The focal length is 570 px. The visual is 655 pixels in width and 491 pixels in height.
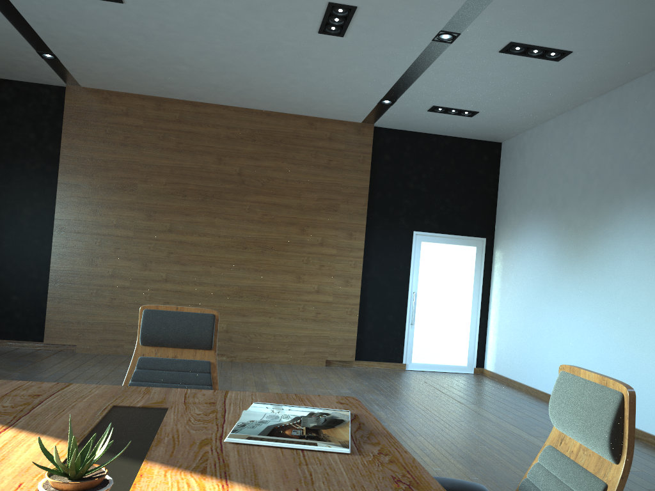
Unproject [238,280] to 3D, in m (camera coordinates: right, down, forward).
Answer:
(-1.31, 0.14, 8.29)

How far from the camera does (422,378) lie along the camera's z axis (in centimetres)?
811

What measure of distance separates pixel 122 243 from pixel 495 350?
5.75 meters

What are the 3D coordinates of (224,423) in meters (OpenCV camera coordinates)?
(-0.36, 0.53, 1.96)

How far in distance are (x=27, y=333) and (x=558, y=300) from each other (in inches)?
282

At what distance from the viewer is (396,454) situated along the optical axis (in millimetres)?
1765

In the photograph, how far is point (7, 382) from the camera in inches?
90.8

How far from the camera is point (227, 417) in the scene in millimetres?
2042

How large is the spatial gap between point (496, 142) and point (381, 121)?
1.99m

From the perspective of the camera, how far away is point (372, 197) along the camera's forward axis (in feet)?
28.6

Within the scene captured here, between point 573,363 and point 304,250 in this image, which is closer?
point 573,363

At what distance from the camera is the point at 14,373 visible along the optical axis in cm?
621

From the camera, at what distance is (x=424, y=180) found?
8853 mm

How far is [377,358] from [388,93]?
3.92 meters

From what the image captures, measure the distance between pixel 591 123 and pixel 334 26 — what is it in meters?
3.43

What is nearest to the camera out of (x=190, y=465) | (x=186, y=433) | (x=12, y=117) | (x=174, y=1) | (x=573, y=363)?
(x=190, y=465)

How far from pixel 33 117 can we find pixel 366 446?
7.91 metres

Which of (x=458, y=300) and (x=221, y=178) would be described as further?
(x=458, y=300)

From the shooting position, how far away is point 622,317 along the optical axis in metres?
5.94

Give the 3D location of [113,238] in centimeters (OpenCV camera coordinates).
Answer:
(-302, -46, 801)

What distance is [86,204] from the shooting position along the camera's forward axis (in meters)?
7.95

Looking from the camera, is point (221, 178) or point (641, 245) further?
point (221, 178)

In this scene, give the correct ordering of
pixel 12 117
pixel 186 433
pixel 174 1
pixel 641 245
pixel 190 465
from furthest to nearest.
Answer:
pixel 12 117, pixel 641 245, pixel 174 1, pixel 186 433, pixel 190 465
